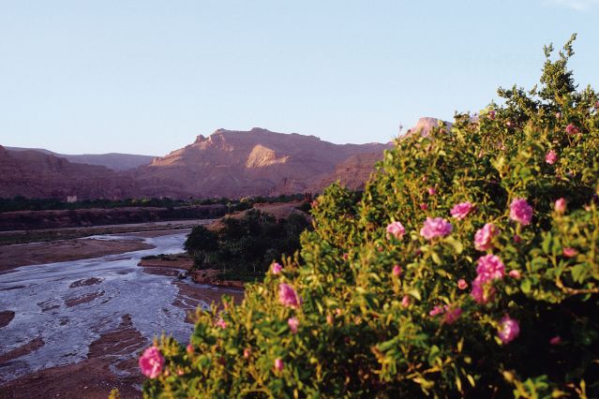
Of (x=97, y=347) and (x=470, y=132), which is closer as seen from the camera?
(x=470, y=132)

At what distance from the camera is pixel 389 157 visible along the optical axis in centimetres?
504

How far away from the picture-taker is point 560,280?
127 inches

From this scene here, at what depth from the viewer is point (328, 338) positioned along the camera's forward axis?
3213 mm

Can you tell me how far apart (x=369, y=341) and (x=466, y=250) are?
112cm

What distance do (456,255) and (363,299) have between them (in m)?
1.00

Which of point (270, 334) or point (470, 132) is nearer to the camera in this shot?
point (270, 334)

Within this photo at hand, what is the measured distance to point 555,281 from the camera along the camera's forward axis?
3195 mm

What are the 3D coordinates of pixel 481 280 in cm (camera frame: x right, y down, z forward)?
(119, 53, 331)

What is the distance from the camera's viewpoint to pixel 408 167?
4.96m

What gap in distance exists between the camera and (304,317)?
3230mm

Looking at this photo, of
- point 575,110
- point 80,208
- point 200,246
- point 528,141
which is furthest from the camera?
point 80,208

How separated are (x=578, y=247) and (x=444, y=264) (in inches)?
33.0

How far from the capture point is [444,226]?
11.3 ft

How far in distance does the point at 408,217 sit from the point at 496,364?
1.92 m

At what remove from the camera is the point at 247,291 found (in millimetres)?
4367

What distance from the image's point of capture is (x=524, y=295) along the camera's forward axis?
368 centimetres

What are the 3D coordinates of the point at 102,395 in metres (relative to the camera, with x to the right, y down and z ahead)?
(-4.46, 4.45, 11.48)

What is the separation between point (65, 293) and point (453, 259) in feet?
77.3

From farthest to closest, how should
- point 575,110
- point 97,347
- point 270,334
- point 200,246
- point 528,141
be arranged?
point 200,246
point 97,347
point 575,110
point 528,141
point 270,334

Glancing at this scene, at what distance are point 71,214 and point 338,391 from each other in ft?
224

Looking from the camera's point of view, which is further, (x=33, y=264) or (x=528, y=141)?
(x=33, y=264)

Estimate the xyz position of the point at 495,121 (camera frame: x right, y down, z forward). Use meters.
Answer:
(2.70, -1.08, 6.99)
